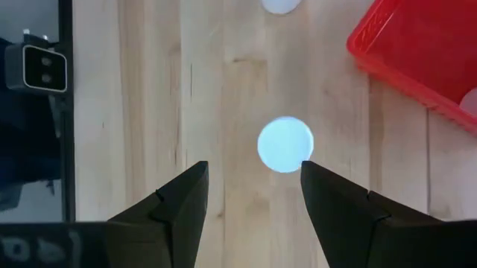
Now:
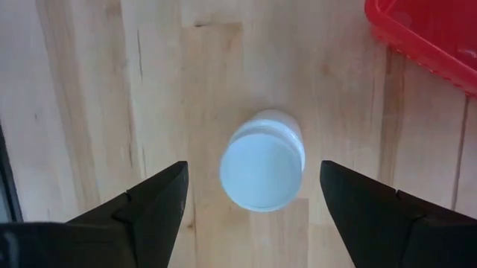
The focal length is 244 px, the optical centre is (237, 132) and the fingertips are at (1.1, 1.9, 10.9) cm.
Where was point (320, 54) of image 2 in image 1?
[322, 80]
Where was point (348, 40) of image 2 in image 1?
[341, 70]
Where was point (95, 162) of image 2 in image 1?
[146, 163]
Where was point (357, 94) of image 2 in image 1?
[350, 109]
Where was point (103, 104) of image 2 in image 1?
[158, 117]
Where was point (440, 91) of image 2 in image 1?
[408, 106]
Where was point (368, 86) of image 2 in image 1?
[357, 102]
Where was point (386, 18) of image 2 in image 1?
[364, 55]
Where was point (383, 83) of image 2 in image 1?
[368, 100]
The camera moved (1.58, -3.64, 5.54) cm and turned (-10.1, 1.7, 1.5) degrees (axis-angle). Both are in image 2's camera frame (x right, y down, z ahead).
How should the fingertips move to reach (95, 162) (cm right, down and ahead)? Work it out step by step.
In image 1: (146, 163)
Lens distortion: small
With the camera's turn undone = (146, 163) rotated by (10.1, -1.7, -1.5) degrees = (139, 122)
Shift in x = 139 − 95 = 44 px
Pixels from centre = 139 − 237 = -98 px
Depth = (focal length × move right − pixels from centre × move ahead) / shift = (244 × 1.58 − (-98) × 5.54) / 44 = (385.52 − (-542.92)) / 44 = 928.44 / 44 = 21.1 cm
Right of the camera = (x − centre x) × depth / focal length = (95 − 237) × 21.1 / 244 = -12.3 cm
Down from the camera = (y − centre y) × depth / focal length = (162 − 132) × 21.1 / 244 = 2.6 cm
From the fingertips = (right, down, depth) − fingertips = (-12.3, 2.6, 21.1) − (1.1, 1.9, 10.9) = (-13.4, 0.7, 10.2) cm
Between the fingers? no
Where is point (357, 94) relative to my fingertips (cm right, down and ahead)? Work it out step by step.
In image 1: (350, 109)
Lens distortion: small
With the camera's turn undone = (350, 109) rotated by (10.1, -1.7, -1.5) degrees = (344, 62)
Shift in y = 62 − 94 = -32 px
Pixels from centre = 62 − 132 = -70 px
Depth = (focal length × move down − pixels from centre × move ahead) / shift = (244 × (-3.64) − (-70) × 5.54) / (-32) = (-888.16 − (-387.8)) / (-32) = -500.36 / (-32) = 15.6 cm
Right of the camera = (x − centre x) × depth / focal length = (357 − 237) × 15.6 / 244 = 7.7 cm
Down from the camera = (y − centre y) × depth / focal length = (94 − 132) × 15.6 / 244 = -2.4 cm
From the fingertips = (right, down, depth) − fingertips = (7.7, -2.4, 15.6) − (1.1, 1.9, 10.9) = (6.6, -4.3, 4.7) cm
Between the fingers? no
